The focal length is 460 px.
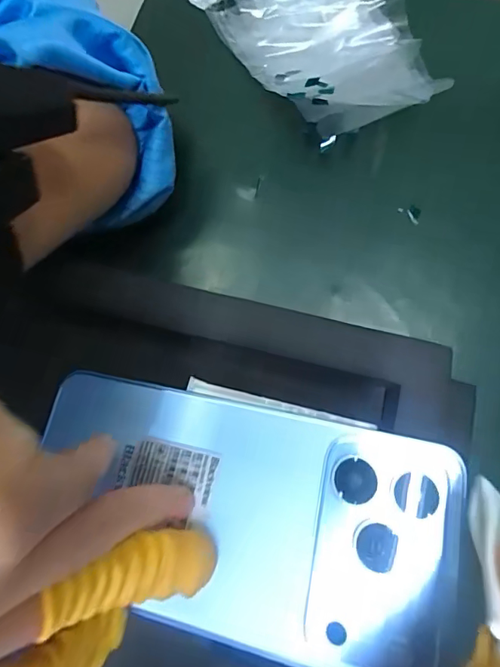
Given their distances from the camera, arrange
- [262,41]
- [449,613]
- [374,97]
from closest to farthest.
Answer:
[449,613] < [374,97] < [262,41]

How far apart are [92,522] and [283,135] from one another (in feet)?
0.77

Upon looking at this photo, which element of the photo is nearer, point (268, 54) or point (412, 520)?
point (412, 520)

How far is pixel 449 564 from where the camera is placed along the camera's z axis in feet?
0.53

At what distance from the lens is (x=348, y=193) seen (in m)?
0.28

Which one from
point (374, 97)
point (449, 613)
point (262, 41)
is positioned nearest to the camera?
point (449, 613)

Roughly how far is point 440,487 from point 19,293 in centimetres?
17.6

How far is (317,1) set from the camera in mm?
272

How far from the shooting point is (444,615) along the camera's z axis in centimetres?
15.8

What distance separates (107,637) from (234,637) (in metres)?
0.04

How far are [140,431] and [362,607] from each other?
0.326 feet

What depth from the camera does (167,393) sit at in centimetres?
19.6

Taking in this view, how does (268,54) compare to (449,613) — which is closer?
(449,613)

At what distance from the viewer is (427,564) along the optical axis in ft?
0.53

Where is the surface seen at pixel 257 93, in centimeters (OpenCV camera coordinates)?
(0.5, -15.9, 27.1)

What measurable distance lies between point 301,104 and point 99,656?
0.27 metres

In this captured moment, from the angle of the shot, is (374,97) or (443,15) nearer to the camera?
(374,97)

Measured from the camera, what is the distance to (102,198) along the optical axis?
0.20 m

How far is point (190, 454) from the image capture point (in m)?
0.19

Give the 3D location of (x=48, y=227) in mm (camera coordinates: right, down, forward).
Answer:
(-73, -42, 167)

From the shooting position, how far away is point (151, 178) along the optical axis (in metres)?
0.22

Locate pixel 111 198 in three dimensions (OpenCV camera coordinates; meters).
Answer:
(-0.065, -0.068, 0.211)

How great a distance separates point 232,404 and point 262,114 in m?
0.19
